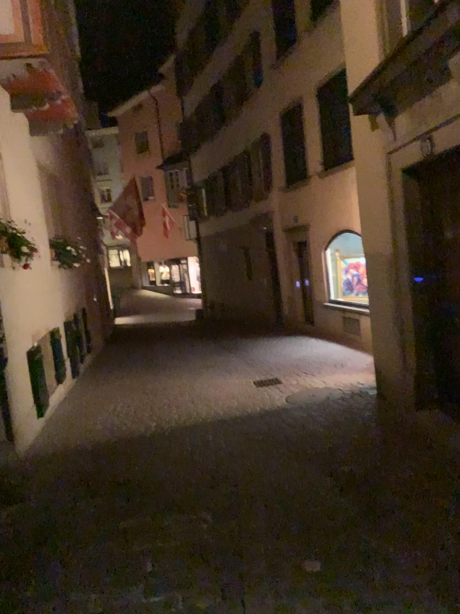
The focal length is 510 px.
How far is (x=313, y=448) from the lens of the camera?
4.41 meters

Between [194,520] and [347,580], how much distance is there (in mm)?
1143

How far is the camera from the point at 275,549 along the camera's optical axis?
2844 millimetres

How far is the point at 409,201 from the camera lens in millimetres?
4586

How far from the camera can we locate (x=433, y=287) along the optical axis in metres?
4.77

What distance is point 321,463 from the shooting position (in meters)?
4.06

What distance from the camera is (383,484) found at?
3.53m

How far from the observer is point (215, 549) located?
292 centimetres

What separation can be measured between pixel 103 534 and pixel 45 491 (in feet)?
3.43

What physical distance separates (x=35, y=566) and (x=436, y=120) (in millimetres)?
4023

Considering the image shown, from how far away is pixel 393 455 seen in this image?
13.2ft

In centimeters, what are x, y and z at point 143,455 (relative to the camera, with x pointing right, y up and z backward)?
(-79, -144, -475)

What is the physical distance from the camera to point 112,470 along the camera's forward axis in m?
4.44

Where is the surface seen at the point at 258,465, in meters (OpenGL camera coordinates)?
(0.24, -1.35, -4.19)

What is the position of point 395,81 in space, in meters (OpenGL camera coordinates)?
(1.35, 1.77, -4.14)

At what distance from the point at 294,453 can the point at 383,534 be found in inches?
59.3
